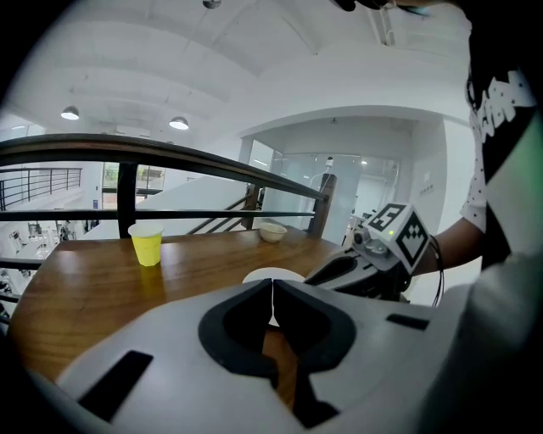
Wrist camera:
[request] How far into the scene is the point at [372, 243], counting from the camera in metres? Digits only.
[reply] 0.16
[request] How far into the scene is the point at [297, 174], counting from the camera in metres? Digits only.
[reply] 3.87
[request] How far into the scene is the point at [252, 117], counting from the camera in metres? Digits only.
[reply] 2.33
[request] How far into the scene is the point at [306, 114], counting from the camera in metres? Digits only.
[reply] 1.58
